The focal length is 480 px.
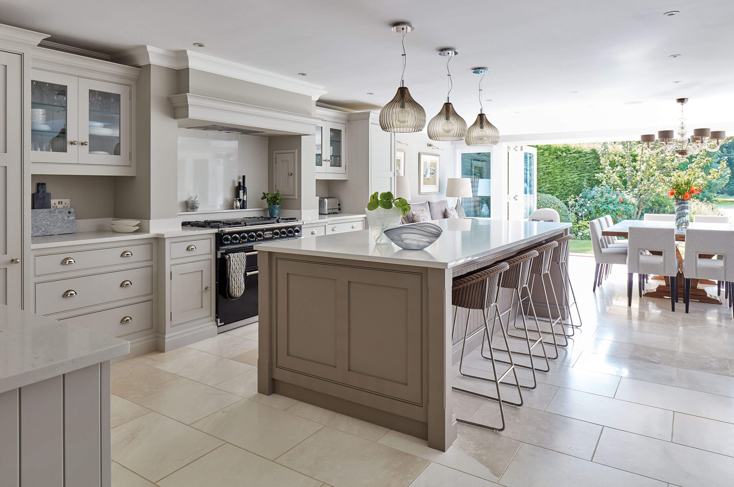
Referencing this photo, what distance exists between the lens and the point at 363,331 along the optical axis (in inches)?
104

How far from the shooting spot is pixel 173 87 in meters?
4.04

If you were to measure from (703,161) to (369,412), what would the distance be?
9608 mm

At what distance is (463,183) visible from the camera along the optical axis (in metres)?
8.64

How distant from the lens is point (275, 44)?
378 cm

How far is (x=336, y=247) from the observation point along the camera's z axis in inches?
112

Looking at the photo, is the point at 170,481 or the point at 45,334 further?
the point at 170,481

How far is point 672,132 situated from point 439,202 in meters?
3.52

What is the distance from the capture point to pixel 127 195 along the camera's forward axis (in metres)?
4.09

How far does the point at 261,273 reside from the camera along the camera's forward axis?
3.02 metres

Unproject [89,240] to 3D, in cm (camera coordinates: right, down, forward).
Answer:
(-197, -2, 344)

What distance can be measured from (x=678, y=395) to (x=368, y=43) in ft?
10.6

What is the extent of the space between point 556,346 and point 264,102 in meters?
3.49

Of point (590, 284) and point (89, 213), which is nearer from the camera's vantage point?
point (89, 213)

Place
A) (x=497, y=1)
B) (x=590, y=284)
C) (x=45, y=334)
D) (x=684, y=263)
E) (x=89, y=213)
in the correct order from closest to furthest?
(x=45, y=334), (x=497, y=1), (x=89, y=213), (x=684, y=263), (x=590, y=284)

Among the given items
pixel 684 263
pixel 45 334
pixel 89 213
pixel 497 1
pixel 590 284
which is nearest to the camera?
pixel 45 334

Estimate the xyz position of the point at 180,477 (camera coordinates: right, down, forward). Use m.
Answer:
(-0.83, 1.04, 2.15)

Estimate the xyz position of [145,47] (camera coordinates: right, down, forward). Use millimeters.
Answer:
(-1723, -1525, 3764)

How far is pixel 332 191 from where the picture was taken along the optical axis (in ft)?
22.0

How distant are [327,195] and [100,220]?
315cm

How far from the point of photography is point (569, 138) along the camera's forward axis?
8320 millimetres

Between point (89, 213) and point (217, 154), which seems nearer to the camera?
point (89, 213)

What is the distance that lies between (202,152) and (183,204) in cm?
56
